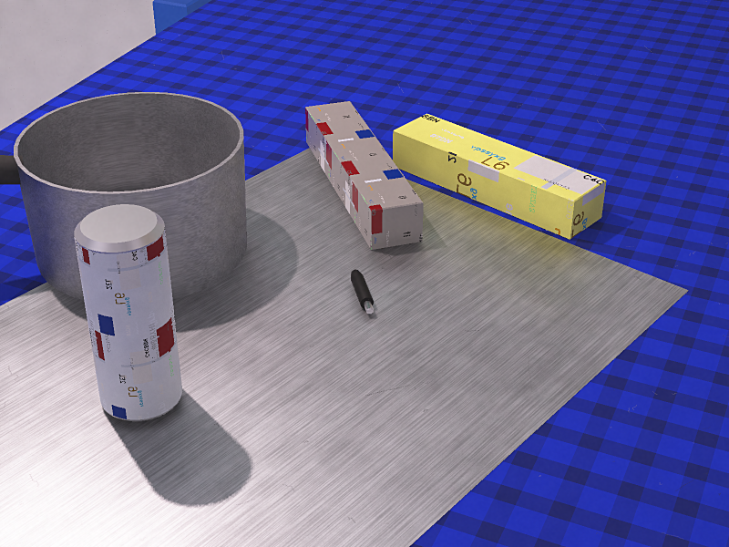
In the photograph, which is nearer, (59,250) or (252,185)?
(59,250)

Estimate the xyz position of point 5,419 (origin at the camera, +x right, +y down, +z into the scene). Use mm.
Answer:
(-230, 94, 734)

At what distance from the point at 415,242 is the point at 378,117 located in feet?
0.775

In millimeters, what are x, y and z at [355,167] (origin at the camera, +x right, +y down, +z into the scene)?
(-7, -88, 946)

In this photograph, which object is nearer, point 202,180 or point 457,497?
point 457,497

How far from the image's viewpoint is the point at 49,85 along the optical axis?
104.50 inches

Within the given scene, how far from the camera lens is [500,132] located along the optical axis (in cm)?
108.4

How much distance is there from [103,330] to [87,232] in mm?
63

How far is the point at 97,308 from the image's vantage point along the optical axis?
68.4cm

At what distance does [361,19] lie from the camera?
1.333 metres

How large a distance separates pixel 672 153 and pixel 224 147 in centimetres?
41.6

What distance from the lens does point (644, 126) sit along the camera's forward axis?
109.7 centimetres

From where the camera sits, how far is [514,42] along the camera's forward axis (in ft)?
4.182

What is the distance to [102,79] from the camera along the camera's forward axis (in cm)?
118.6

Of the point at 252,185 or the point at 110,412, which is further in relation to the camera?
the point at 252,185

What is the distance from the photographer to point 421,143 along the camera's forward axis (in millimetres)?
989

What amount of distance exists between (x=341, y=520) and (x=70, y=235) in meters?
0.302
